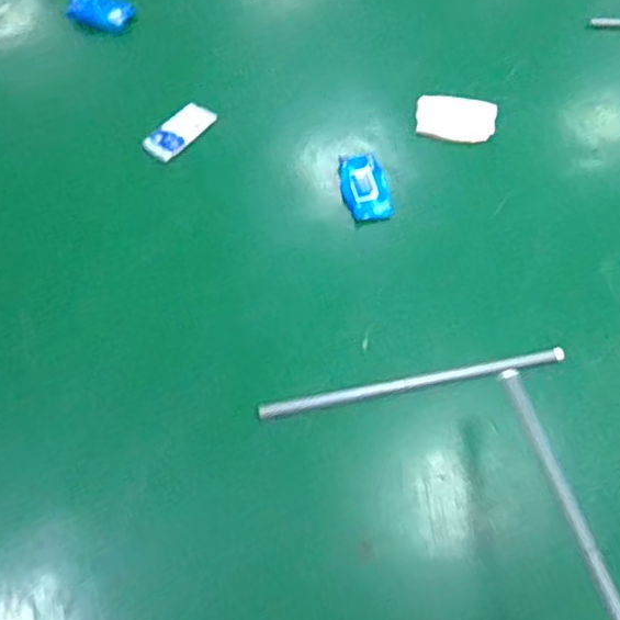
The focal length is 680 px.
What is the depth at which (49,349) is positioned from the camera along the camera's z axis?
1.706 m

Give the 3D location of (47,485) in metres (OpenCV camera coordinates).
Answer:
(-0.544, 0.350, 1.575)

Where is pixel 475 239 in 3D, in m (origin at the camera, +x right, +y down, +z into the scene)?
(0.474, -0.207, 1.870)

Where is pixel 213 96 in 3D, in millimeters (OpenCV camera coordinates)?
(-306, -699, 2122)

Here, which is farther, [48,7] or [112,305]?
[48,7]

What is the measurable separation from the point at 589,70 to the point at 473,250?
0.750 metres

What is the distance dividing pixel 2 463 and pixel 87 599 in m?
0.333

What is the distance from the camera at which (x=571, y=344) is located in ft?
5.868

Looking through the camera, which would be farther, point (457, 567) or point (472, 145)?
point (472, 145)

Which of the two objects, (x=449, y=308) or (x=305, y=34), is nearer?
(x=449, y=308)

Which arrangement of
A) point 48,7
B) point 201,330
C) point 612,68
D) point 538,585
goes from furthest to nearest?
point 48,7 → point 612,68 → point 201,330 → point 538,585

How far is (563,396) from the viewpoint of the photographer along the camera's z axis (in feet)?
6.035

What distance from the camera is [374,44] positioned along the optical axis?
2.084 m

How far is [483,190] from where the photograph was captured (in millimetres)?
1906

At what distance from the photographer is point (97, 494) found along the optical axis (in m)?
1.615

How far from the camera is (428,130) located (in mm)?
2018

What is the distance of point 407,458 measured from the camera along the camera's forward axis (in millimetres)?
1619

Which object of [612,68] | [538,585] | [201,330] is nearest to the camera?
[538,585]

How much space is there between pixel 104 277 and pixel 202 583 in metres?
0.768

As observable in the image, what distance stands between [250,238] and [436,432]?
28.76 inches

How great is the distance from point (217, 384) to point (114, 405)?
0.774 ft

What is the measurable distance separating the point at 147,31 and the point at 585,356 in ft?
5.850

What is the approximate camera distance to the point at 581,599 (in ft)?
4.922
